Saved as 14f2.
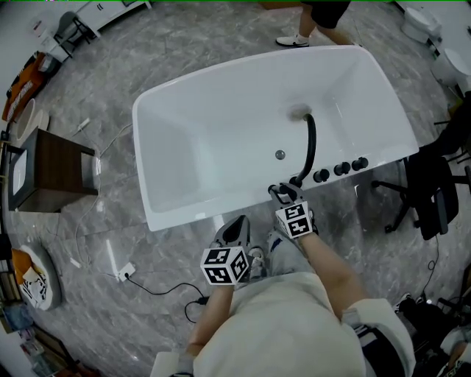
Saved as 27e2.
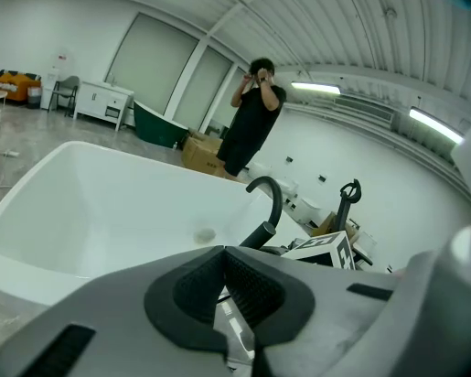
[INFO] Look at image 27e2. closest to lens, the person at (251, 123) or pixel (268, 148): person at (251, 123)
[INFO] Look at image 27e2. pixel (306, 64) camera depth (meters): 2.09
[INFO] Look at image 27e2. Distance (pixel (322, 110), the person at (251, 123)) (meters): 3.01
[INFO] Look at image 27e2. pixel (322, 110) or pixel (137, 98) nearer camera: pixel (137, 98)
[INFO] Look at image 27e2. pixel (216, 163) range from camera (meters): 2.51
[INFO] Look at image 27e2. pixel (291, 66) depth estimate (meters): 2.39
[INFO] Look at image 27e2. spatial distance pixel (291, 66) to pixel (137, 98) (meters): 3.63
